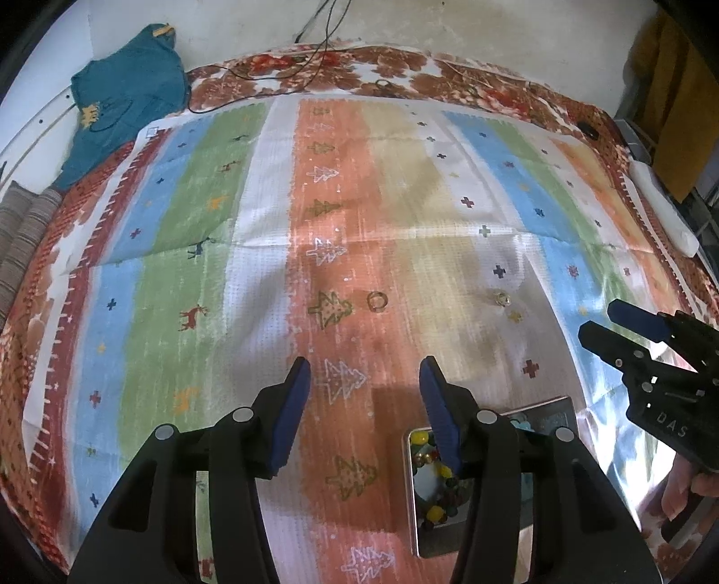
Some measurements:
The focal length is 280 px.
Estimate depth: the point at (546, 293). Report lengths in centimetres. Reply in plain English. Close to 28.0 centimeters.
whats closer to the camera the point at (390, 101) or the point at (336, 514)
Reply in plain English. The point at (336, 514) is nearer.
Going by depth from the camera, is the point at (454, 165) the nearer one relative to the point at (497, 147)? Answer yes or no. Yes
Say how far the point at (336, 476) is from the point at (454, 165). Report lengths in centimetres. Reply in plain English. Just about 43.2 centimeters.
For this image, determine the depth of the point at (407, 122). Report lengths in centimetres. Reply in plain English. 44.3 centimeters or so.
Tell me the distance from the viewpoint to the point at (336, 476). Report lengths in centimetres. Reply in plain English. Around 17.8 centimeters.
